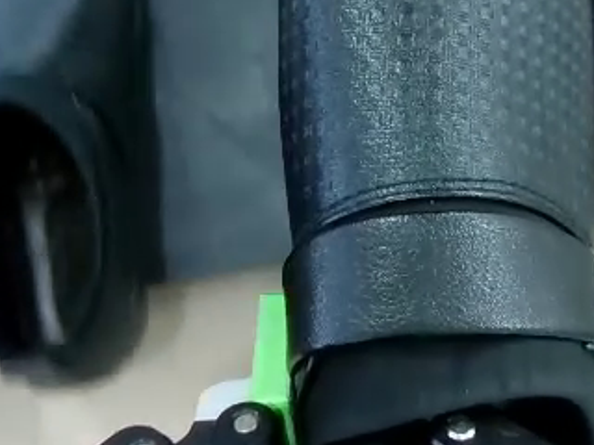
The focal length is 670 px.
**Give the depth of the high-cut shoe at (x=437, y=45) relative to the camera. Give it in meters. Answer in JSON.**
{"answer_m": 0.121}

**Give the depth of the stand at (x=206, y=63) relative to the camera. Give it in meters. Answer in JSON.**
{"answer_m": 0.343}

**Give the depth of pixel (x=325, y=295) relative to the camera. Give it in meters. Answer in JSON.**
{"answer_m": 0.115}

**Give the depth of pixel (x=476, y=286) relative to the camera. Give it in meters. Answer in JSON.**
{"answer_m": 0.108}

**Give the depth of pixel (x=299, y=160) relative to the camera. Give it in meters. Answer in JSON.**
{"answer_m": 0.131}

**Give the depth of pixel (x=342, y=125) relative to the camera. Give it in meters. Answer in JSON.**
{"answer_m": 0.124}

